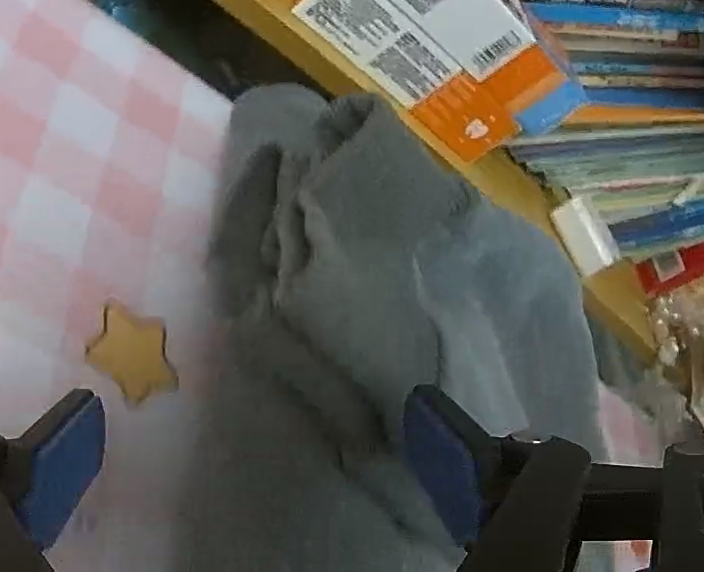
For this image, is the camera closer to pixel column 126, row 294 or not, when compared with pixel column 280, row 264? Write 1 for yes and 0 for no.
0
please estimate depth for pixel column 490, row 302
about 27.4 cm
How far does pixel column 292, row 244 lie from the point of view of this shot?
about 18.2 cm
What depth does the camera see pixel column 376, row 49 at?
about 35.7 cm
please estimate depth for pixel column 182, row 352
about 24.4 cm
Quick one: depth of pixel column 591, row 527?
about 9.3 cm
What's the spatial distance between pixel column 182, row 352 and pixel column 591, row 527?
about 17.6 cm
